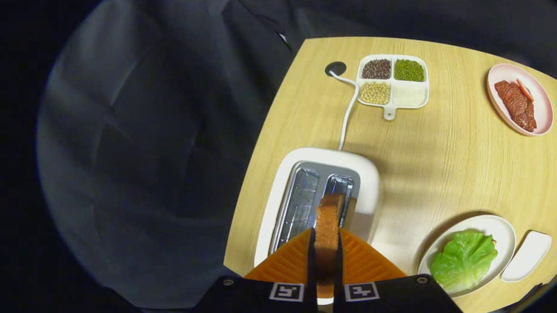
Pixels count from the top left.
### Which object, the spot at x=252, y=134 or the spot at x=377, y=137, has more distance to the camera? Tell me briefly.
The spot at x=252, y=134 is farther.

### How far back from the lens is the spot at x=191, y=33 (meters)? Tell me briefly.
The depth is 0.556 meters.

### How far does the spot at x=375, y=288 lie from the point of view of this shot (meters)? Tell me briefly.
The spot at x=375, y=288 sits about 0.060 meters away.

